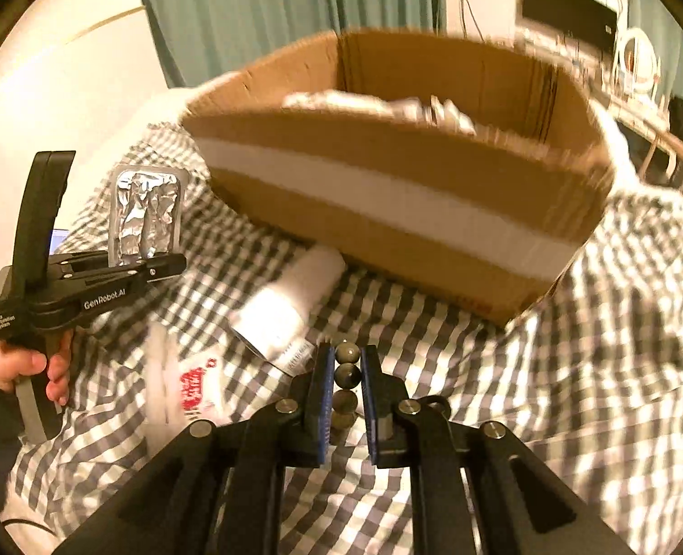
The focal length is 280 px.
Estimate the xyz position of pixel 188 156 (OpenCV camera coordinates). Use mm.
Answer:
(-258, -205, 390)

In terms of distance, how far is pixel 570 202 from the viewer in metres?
0.086

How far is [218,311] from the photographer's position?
0.242 m

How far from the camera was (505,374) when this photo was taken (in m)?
0.165

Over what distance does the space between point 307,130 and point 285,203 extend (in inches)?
3.23

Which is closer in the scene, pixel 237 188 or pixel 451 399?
pixel 451 399

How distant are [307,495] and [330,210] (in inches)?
7.65

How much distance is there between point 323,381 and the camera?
0.307 feet

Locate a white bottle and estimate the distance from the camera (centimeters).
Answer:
(292, 306), 20.3 centimeters

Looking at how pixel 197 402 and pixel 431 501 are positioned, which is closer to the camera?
pixel 431 501

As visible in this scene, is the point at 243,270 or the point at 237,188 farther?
the point at 243,270

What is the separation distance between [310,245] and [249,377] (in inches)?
5.08

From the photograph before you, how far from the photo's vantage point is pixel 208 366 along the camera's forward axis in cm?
21.0

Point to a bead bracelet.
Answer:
[347,375]

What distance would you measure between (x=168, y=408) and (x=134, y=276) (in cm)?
11.5

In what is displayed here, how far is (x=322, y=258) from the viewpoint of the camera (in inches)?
9.05

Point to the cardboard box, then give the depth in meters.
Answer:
(392, 167), 0.128 meters

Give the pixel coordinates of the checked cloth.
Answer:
(573, 384)

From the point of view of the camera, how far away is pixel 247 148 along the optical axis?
17.2cm

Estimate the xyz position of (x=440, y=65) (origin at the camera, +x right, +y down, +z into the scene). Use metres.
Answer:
(0.110, -0.241, 0.234)

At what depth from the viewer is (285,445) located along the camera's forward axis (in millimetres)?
66
